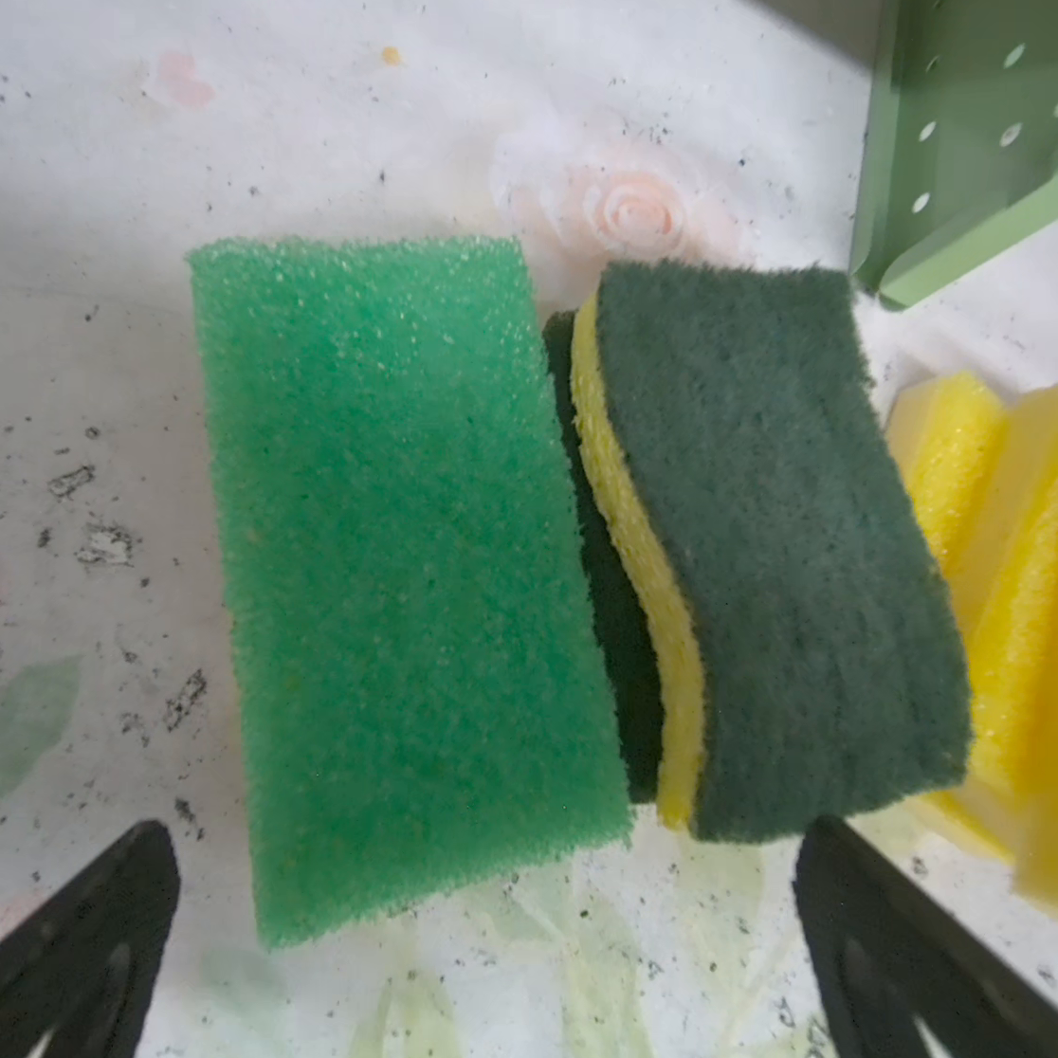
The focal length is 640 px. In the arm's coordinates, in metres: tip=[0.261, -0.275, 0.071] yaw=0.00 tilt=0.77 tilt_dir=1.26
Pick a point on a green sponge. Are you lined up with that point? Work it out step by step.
Green sponge: pixel (428, 703)
Where the gripper would land, going straight down: (456, 838)
Error right in the picture ≈ -0.005 m
Error up in the picture ≈ 0.021 m
Picture right, in the arm's axes = (cos(yaw), sin(yaw)) = (cos(0.00), sin(0.00)) = (1.000, 0.000)
Picture up, in the arm's axes = (-sin(yaw), cos(yaw)) = (0.000, 1.000)
Move = error right × picture right + error up × picture up = -0.005 × (1.000, 0.000) + 0.021 × (0.000, 1.000) = (-0.005, 0.021) m
Target = tip + move = (0.261, -0.275) + (-0.005, 0.021) = (0.256, -0.254) m
Length of the move = √((-0.005)² + 0.021²) = 0.022 m
Lined up (within 0.02 m)? 0.022 ≥ 0.02, so no
